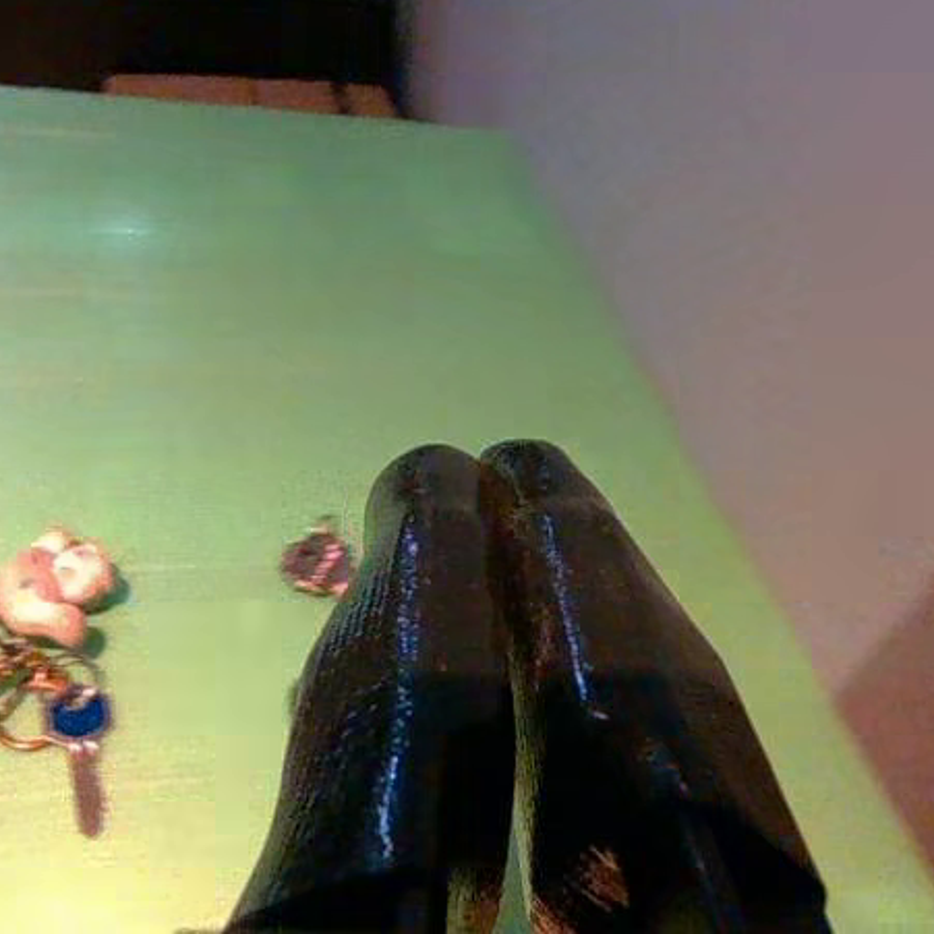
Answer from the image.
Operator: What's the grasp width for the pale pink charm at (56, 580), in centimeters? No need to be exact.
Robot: 3cm.
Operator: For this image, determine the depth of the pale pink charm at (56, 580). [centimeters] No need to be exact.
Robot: 28cm.
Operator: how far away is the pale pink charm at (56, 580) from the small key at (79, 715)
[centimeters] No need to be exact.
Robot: 5cm.
